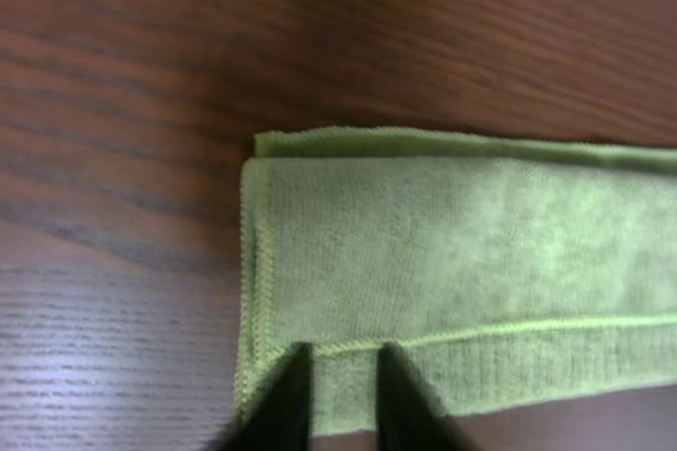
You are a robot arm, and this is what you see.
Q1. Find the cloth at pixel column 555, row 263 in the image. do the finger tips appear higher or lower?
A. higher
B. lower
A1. B

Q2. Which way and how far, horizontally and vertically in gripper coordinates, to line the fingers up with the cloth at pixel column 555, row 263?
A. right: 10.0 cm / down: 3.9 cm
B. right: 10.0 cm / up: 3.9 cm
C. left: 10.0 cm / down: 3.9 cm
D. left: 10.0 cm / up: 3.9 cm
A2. A

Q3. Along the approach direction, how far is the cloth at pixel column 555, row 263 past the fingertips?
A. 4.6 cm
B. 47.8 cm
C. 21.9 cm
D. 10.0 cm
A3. D

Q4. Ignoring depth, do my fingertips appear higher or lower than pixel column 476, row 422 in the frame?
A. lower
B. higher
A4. B

